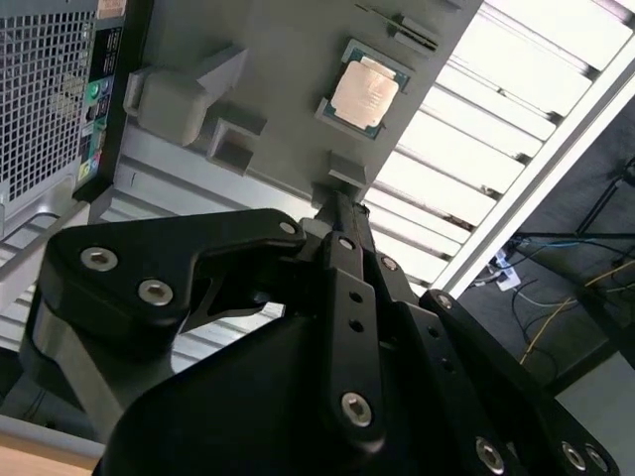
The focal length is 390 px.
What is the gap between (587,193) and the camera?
122.5 cm

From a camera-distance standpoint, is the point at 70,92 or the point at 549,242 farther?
the point at 549,242

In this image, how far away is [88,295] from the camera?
0.066 m

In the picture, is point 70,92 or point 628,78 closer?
point 70,92

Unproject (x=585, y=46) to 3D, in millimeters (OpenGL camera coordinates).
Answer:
(207, 146, -297)

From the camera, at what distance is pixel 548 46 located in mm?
298

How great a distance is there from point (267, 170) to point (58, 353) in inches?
11.50

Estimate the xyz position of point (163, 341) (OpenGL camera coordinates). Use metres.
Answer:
(-0.027, -0.019, -0.069)

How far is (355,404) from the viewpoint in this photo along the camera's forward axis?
65mm

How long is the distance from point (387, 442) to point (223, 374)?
0.030 metres

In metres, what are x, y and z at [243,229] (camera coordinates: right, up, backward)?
(-0.019, 0.002, -0.102)

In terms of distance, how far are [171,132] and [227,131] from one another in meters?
0.142

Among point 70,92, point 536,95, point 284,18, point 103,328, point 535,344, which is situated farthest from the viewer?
point 535,344

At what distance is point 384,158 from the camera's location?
0.345m

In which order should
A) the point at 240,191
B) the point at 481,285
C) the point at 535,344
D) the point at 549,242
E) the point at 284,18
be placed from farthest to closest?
the point at 535,344
the point at 481,285
the point at 549,242
the point at 240,191
the point at 284,18

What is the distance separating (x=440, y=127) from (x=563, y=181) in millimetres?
1102

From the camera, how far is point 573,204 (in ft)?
4.091

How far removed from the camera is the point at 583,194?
122.8cm

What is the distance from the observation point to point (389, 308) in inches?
4.12

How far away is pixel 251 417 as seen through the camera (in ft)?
0.201

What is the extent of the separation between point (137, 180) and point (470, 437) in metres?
0.374

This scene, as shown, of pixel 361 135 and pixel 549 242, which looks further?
pixel 549 242

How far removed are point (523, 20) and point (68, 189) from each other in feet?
1.226
